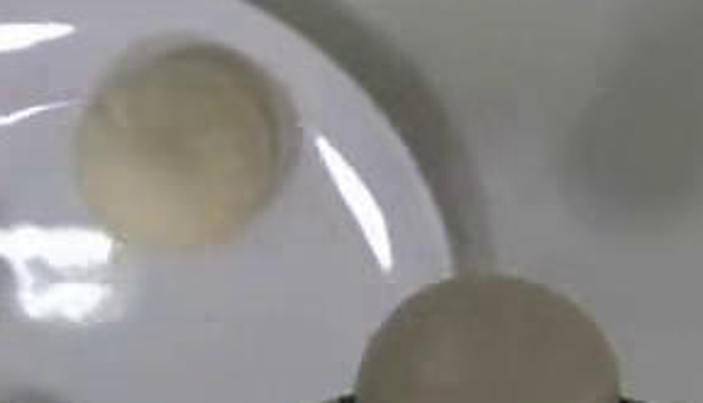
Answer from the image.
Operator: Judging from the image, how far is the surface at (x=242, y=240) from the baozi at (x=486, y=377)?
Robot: about 0.189 m
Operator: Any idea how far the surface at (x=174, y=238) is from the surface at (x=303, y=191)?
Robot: about 0.062 m
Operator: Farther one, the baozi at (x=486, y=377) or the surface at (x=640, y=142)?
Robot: the surface at (x=640, y=142)
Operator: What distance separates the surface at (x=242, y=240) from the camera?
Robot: about 0.379 m
